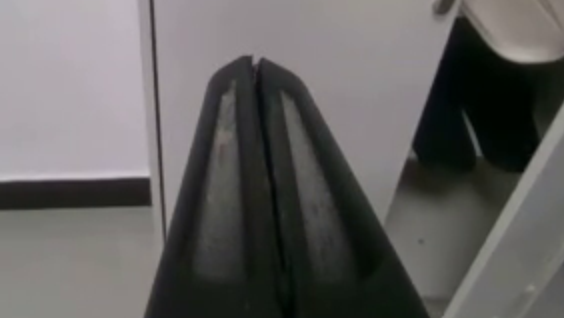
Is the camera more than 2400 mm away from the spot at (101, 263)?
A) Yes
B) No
B
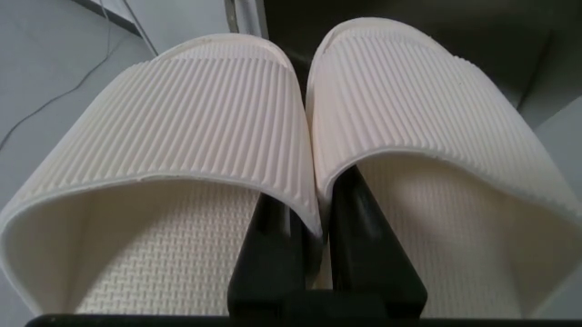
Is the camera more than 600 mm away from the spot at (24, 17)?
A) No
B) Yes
B
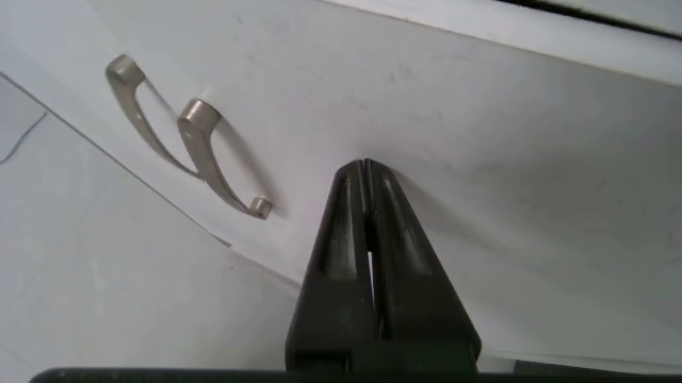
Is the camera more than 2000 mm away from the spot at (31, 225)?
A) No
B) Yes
A
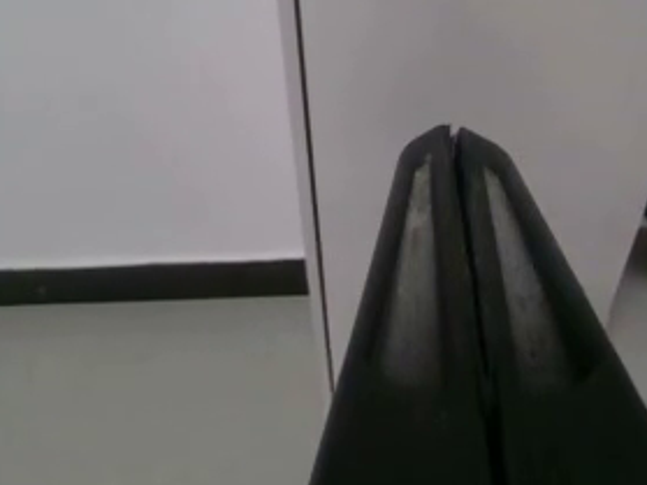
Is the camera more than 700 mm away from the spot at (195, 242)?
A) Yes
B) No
A
